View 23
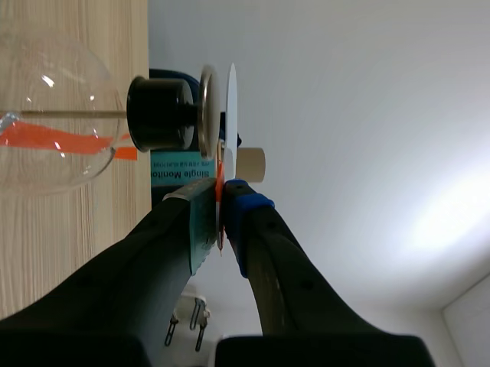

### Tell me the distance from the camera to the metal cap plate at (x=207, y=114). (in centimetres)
14.7 cm.

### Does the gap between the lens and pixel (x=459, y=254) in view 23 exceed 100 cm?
Yes.

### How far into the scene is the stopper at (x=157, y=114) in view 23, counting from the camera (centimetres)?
14.4 cm.

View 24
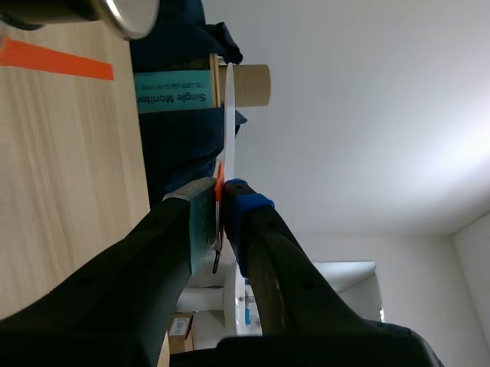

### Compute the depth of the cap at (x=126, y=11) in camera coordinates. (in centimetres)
8.7 cm.

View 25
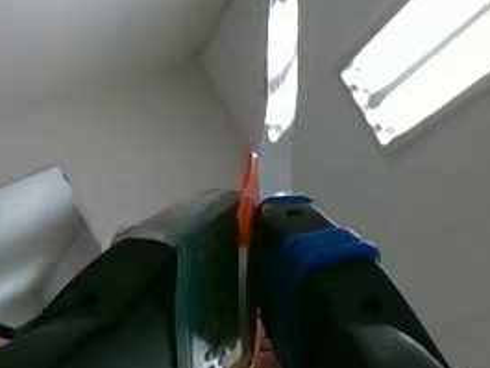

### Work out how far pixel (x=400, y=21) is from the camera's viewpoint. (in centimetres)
176.9 cm.

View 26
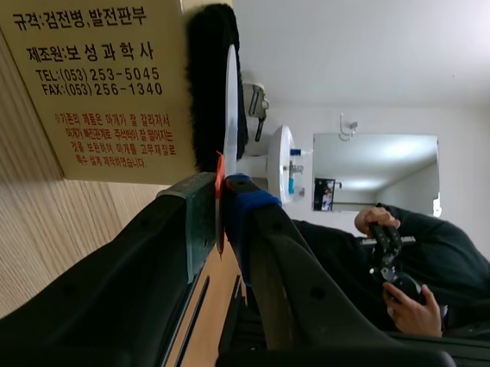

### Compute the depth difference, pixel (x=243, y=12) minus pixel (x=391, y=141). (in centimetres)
-82.3 cm.

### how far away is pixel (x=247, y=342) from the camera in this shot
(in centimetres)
73.4 cm.

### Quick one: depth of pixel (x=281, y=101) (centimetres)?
245.2 cm.

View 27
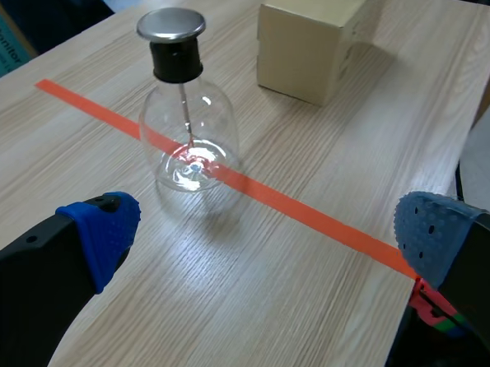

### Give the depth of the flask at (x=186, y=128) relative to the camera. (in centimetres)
27.6 cm.

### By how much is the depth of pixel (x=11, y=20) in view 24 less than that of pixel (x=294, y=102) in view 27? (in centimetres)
32.6 cm.

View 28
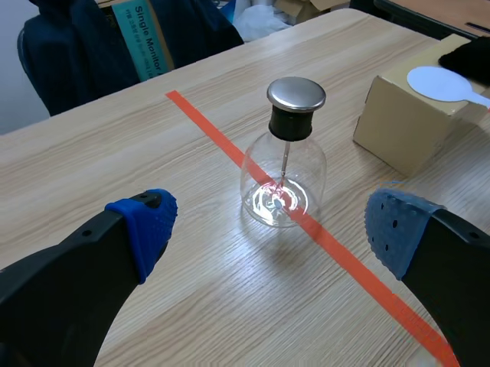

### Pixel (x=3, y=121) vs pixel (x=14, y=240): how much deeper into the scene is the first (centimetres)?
62.2 cm.

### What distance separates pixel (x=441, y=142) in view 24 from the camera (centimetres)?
128.4 cm.

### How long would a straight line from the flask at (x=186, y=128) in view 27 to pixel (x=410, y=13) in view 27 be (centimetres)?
47.9 cm.

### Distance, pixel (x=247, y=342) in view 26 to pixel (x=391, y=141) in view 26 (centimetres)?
205.0 cm.

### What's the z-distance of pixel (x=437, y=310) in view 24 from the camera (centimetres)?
210.3 cm.

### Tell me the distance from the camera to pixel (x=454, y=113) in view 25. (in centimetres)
177.0 cm.

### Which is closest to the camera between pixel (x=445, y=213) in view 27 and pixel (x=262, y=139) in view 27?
Pixel (x=445, y=213) in view 27.

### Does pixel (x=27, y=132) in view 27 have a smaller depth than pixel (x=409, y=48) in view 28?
Yes.

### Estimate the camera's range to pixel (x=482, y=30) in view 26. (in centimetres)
144.4 cm.

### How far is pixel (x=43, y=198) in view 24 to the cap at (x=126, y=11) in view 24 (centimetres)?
22.9 cm.

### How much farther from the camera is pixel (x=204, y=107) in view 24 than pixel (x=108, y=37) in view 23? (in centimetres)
16.4 cm.

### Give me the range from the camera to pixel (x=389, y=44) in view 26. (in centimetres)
164.5 cm.

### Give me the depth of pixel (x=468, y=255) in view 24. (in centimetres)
208.0 cm.

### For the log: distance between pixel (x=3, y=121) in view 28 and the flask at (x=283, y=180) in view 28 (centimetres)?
108.6 cm.

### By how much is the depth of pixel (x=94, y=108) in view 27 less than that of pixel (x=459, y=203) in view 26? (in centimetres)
175.2 cm.

